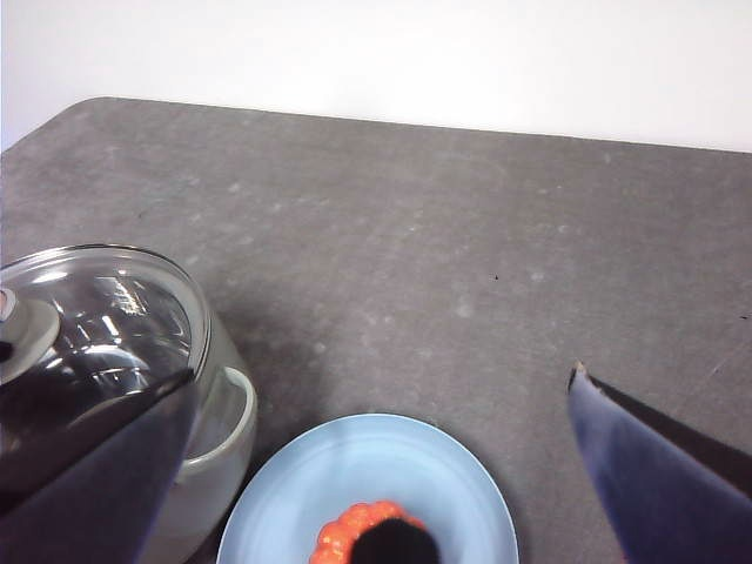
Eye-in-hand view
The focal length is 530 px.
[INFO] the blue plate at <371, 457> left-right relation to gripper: Left
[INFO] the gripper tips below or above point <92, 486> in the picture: Above
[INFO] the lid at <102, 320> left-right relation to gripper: Left
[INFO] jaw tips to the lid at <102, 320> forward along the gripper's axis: 28.3cm
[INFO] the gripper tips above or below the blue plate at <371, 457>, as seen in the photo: Above
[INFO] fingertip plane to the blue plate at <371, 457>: 22.5cm
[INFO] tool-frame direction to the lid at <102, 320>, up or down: Down
